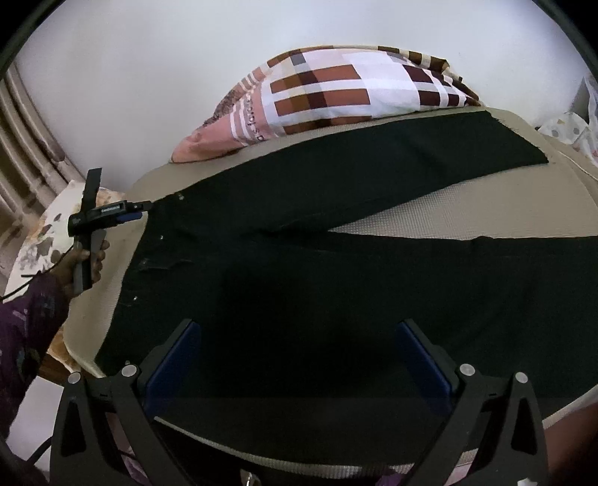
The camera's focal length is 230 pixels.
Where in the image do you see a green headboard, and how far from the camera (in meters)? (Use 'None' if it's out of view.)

None

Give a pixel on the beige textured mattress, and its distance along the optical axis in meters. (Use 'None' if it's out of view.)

(x=486, y=209), 0.21 m

